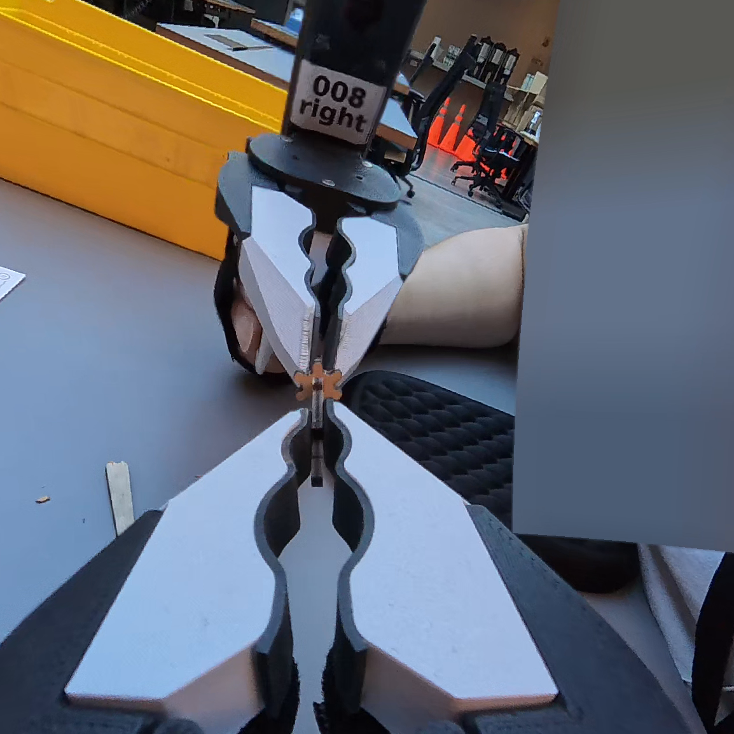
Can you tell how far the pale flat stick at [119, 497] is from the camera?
189 mm.
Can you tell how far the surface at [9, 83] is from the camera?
350 mm.
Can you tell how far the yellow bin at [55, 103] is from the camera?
357 mm.
